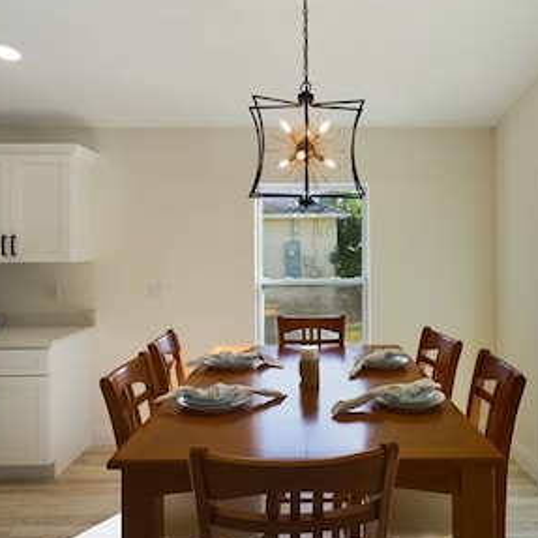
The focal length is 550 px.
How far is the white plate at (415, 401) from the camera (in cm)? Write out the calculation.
Edge pixels: (376, 406), (445, 398)
Physical size ≈ 24.3 cm
Size in pixels = √((445 − 376)² + (406 − 398)²) = 69 px
Depth = focal length × physical size ÷ size in pixels = 550 × 24.3 ÷ 69 = 193.7 cm
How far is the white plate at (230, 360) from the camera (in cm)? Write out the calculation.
Edge pixels: (203, 361), (257, 361)
Physical size ≈ 25.1 cm
Size in pixels = 257 − 203 = 54 px
Depth = focal length × physical size ÷ size in pixels = 550 × 25.1 ÷ 54 = 255.6 cm
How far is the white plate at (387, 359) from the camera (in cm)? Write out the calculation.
Edge pixels: (364, 361), (410, 361)
Physical size ≈ 21.8 cm
Size in pixels = 410 − 364 = 46 px
Depth = focal length × physical size ÷ size in pixels = 550 × 21.8 ÷ 46 = 260.7 cm
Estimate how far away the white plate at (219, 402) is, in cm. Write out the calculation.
Edge pixels: (176, 398), (253, 401)
Physical size ≈ 27.3 cm
Size in pixels = √((253 − 176)² + (401 − 398)²) = 77 px
Depth = focal length × physical size ÷ size in pixels = 550 × 27.3 ÷ 77 = 195.0 cm
